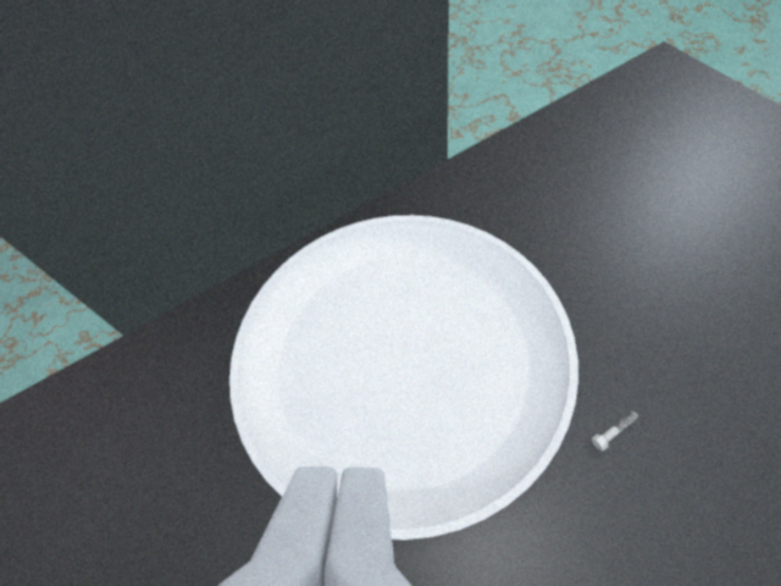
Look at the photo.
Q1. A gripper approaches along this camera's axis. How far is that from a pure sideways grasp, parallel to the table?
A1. 58 deg.

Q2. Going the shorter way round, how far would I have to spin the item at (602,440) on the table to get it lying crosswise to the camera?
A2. 34 deg.

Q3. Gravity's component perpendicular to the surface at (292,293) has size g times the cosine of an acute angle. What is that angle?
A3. 30 deg.

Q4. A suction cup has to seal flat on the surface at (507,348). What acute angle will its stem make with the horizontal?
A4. 90 deg.

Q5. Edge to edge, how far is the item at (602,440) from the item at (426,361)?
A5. 0.018 meters.

